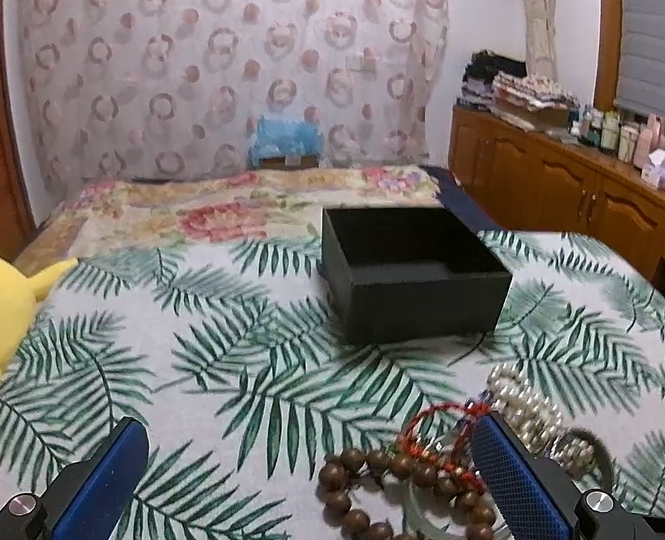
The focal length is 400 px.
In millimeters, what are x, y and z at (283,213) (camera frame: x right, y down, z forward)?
(-149, -175, 1229)

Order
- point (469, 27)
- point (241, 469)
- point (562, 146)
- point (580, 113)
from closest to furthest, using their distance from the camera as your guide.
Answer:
point (241, 469)
point (562, 146)
point (580, 113)
point (469, 27)

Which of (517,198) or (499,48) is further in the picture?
(499,48)

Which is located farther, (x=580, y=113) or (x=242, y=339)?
(x=580, y=113)

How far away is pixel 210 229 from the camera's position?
1125 millimetres

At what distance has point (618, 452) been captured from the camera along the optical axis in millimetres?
207

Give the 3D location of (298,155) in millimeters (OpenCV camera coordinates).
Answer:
(-172, -603, 2057)

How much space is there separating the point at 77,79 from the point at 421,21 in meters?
1.883

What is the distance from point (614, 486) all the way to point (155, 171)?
2.281 metres

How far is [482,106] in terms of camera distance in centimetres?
202.9

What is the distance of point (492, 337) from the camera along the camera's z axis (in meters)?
0.311

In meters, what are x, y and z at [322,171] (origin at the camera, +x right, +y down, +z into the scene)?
(-0.034, -0.381, 1.526)

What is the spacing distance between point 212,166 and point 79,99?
2.835ft

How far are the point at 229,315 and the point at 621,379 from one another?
33.7 centimetres

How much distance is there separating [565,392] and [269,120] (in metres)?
2.089

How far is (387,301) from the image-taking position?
27.6cm

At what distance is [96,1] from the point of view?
57.99 inches

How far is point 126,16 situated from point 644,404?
2338mm

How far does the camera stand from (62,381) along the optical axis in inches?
9.59

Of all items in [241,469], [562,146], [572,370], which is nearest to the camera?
[241,469]

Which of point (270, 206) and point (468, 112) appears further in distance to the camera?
point (468, 112)

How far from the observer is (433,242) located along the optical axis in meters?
0.398

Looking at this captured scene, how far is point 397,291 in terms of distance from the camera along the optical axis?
0.273 m
